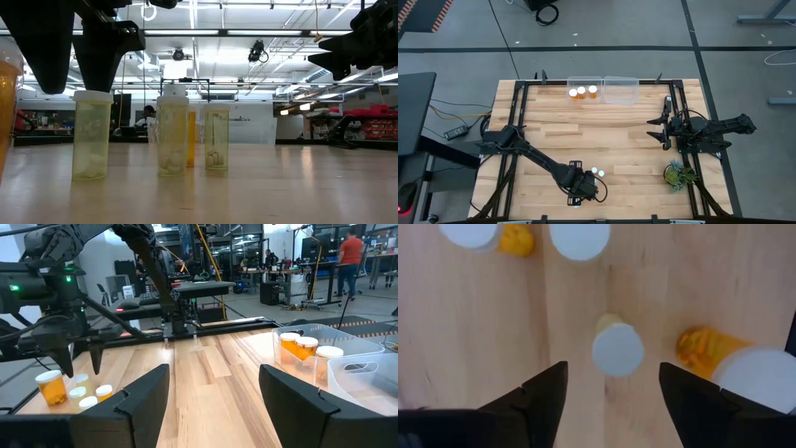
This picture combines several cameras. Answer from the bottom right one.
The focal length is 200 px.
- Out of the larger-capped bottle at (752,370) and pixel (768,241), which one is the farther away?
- pixel (768,241)
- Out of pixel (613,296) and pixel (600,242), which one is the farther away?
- pixel (613,296)
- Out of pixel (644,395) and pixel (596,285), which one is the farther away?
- pixel (644,395)
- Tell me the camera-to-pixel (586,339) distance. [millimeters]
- 164 mm
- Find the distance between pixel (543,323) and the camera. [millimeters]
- 160 mm
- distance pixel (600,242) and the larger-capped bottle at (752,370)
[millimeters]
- 97 mm
